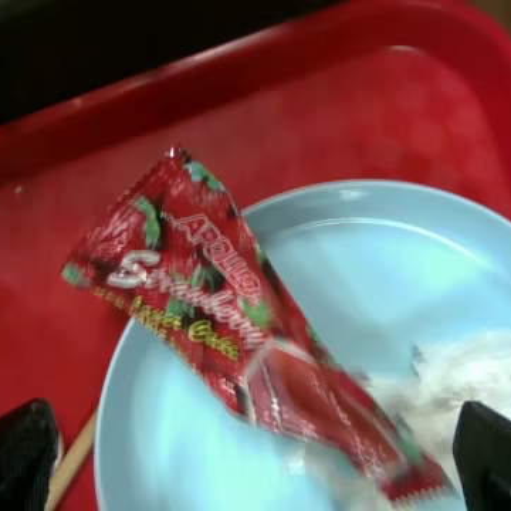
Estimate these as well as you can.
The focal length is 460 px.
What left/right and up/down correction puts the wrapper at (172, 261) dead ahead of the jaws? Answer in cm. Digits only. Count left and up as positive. (2.6, 1.0)
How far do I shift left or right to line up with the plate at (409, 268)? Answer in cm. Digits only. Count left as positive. -5.6
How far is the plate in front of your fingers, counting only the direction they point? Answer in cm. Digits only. 7.9
